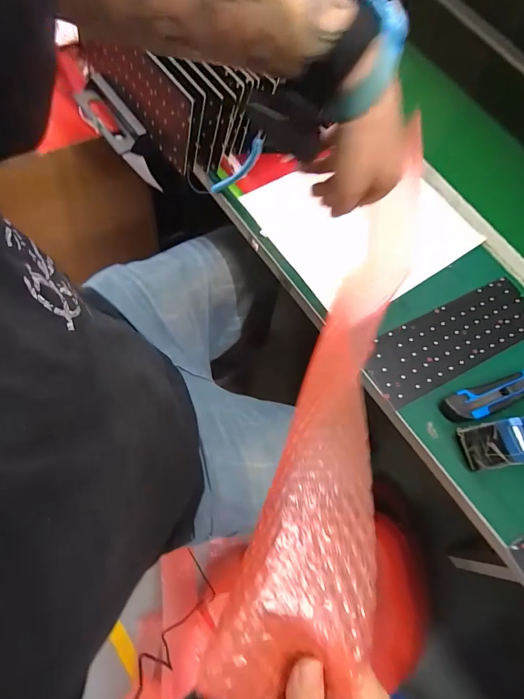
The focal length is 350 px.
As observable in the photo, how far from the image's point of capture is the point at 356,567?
0.625 ft

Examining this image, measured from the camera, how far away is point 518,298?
542 millimetres

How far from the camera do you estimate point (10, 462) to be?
5.98 inches

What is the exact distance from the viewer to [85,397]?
0.685 feet

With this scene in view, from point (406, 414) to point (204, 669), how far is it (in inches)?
13.99

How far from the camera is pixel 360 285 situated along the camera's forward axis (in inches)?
18.41

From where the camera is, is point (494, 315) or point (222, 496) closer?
point (222, 496)

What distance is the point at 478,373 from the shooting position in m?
0.473

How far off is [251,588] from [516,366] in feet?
1.551

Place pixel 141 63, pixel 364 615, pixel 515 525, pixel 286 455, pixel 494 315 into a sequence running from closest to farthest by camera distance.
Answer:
pixel 364 615 < pixel 286 455 < pixel 515 525 < pixel 141 63 < pixel 494 315

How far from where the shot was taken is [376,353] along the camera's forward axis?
460 mm

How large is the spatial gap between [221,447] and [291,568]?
31.2cm

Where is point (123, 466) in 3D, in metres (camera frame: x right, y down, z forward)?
(-0.104, 0.088, 0.245)

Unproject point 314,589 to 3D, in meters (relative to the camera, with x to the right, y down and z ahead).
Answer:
(0.028, 0.131, 0.177)

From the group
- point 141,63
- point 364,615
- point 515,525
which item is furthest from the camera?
point 141,63

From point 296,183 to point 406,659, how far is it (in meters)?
1.142

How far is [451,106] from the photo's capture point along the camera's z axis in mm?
751

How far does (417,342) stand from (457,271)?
14.4 cm

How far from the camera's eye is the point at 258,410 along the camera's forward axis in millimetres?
571

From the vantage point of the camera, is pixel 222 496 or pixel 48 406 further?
pixel 222 496

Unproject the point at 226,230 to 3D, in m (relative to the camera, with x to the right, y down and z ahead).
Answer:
(-0.069, -0.215, 0.671)

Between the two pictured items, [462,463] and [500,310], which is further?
[500,310]

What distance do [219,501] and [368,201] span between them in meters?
0.403
